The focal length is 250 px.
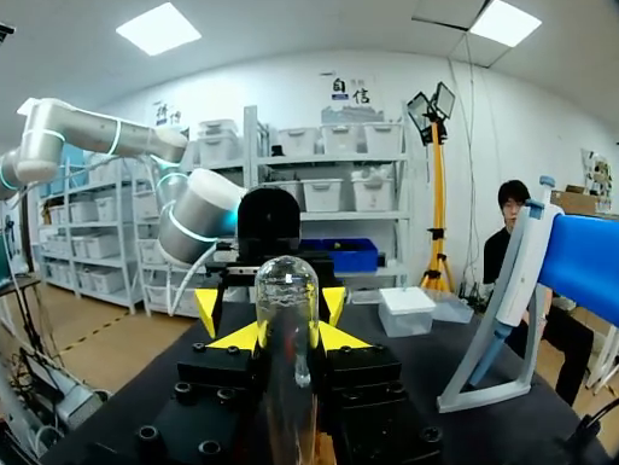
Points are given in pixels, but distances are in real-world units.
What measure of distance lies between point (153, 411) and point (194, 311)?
1922 mm

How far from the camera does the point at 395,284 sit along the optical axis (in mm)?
2220

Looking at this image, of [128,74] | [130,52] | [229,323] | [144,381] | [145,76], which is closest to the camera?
[144,381]

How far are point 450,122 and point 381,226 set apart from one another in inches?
50.16

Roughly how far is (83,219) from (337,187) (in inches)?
109.58

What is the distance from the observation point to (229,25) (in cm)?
161.4

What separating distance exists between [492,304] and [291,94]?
2.47 metres

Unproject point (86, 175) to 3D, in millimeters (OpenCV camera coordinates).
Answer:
(-2800, -726, 2235)

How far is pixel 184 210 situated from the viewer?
38.9 centimetres

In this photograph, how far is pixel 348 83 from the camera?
2.16 meters

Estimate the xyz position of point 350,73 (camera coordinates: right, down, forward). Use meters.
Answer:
(0.432, -1.566, 2.144)

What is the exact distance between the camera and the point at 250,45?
6.452ft

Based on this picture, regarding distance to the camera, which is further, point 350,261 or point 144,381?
point 350,261

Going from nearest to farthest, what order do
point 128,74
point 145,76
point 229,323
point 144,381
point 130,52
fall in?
point 144,381
point 229,323
point 130,52
point 128,74
point 145,76

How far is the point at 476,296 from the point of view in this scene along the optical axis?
7.167 ft

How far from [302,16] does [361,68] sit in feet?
2.66

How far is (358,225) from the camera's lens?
2.33 metres

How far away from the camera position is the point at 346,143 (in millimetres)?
1772

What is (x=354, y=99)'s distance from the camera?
7.133ft

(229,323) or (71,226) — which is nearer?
(229,323)

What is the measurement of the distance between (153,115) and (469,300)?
13.230ft

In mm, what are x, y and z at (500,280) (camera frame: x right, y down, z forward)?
(220, 55, 229)
